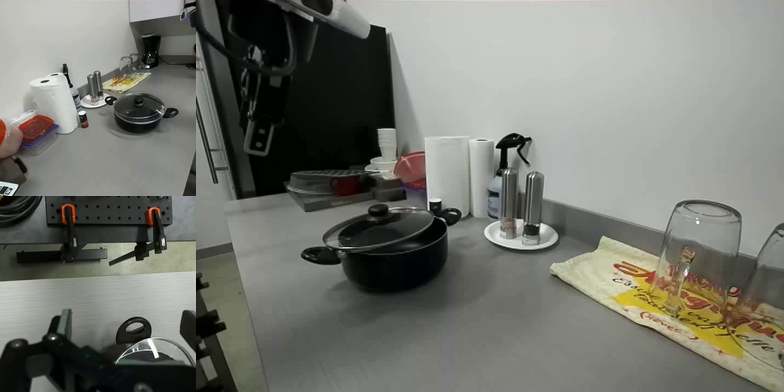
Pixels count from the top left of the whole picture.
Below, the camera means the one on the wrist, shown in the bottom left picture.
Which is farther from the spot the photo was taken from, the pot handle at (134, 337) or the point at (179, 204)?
The point at (179, 204).
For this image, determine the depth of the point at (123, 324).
44.5 cm.
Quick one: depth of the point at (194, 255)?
167.1 cm.
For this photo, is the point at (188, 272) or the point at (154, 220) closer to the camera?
The point at (154, 220).
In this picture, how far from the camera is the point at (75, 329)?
51.6 cm.
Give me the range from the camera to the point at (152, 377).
9.0 cm.
